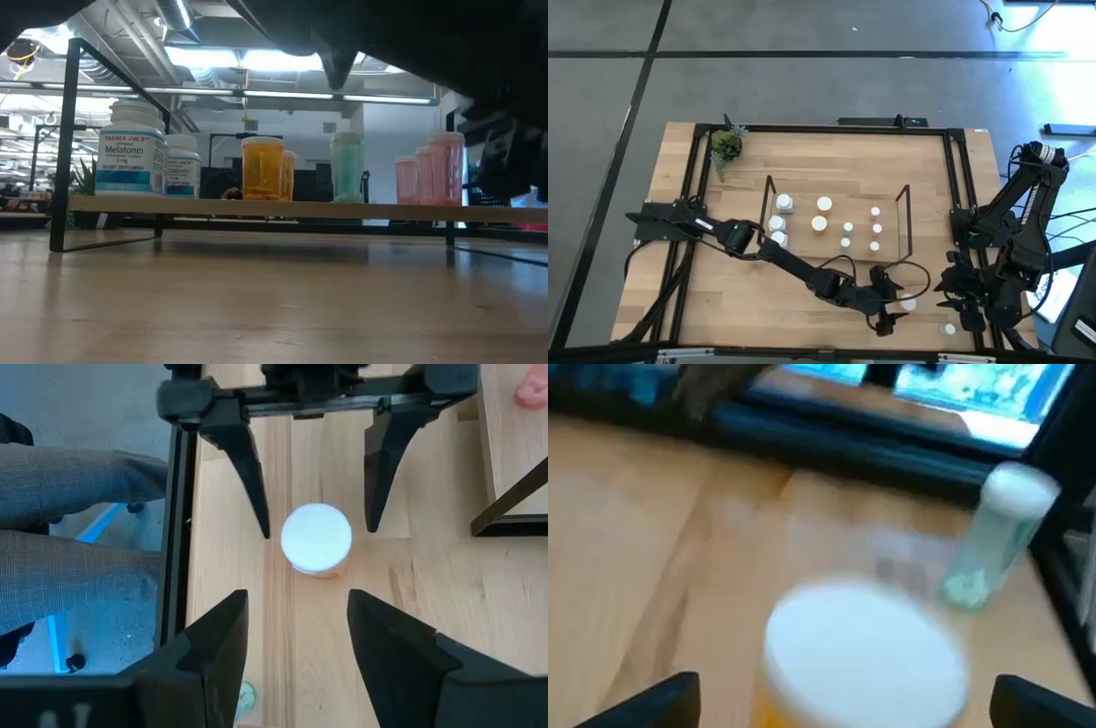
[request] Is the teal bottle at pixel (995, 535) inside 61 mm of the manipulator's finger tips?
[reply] Nope
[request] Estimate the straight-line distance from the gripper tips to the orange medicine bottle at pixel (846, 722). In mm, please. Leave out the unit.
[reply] 17
